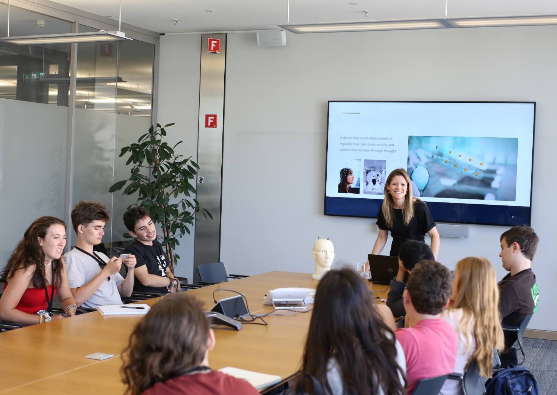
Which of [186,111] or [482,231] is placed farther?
[186,111]

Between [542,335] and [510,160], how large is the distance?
1871 millimetres

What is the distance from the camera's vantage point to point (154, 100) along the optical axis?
312 inches

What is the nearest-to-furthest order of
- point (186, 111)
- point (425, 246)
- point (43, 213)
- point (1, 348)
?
point (1, 348)
point (425, 246)
point (43, 213)
point (186, 111)

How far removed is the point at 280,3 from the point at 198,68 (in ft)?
6.33

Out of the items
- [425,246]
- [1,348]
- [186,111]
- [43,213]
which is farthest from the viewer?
[186,111]

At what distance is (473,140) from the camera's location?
6496mm

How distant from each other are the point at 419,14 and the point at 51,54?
3.82m

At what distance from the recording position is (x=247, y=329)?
10.7 ft

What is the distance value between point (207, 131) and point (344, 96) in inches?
70.4

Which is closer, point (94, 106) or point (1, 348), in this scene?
point (1, 348)

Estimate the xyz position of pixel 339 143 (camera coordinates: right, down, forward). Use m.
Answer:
(0.70, -0.62, 7.00)

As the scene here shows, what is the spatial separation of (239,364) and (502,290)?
1979 mm

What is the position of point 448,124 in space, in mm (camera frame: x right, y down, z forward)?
(1831, -782, 6590)

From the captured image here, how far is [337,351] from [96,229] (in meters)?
2.61

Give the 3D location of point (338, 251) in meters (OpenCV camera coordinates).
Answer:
(0.69, 0.63, 7.09)

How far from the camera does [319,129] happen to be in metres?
7.15

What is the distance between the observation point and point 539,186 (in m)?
6.35

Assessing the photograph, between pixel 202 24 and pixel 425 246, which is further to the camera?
pixel 202 24

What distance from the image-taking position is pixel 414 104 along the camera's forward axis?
6.72 m

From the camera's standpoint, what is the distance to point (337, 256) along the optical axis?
7043mm

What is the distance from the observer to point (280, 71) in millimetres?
7301

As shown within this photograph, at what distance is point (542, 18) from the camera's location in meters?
4.41
